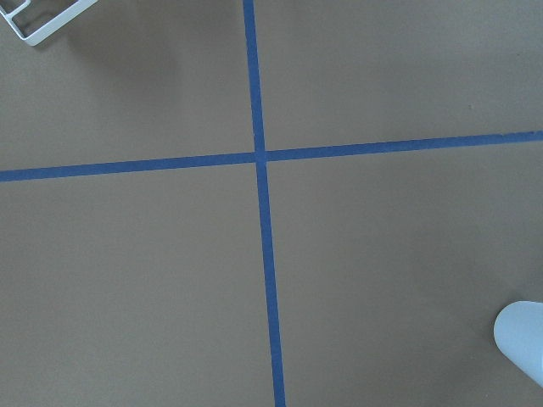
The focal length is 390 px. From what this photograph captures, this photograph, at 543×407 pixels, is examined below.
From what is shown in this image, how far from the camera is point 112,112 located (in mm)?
368

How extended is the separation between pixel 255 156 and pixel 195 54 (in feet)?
0.365

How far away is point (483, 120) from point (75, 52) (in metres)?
0.392

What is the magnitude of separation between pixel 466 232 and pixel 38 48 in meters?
0.439

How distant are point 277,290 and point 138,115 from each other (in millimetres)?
209

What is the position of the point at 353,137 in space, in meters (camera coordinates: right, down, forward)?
(0.077, -0.065, 0.376)

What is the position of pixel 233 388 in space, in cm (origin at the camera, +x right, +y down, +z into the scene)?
(-3.6, 17.2, 37.0)

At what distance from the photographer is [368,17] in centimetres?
37.7

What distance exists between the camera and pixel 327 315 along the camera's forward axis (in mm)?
373

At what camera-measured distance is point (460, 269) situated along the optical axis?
37.7 cm

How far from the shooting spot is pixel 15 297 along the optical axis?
36.4 cm

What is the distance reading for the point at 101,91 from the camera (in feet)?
1.207

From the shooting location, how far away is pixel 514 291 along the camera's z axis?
37.9 centimetres

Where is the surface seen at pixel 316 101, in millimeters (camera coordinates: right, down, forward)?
(43, -99, 375)

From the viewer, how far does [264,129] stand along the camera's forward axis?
373 millimetres

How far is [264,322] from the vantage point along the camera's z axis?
371 mm

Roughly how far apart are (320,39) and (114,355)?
1.164 ft

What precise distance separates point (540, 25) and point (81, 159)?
0.459m
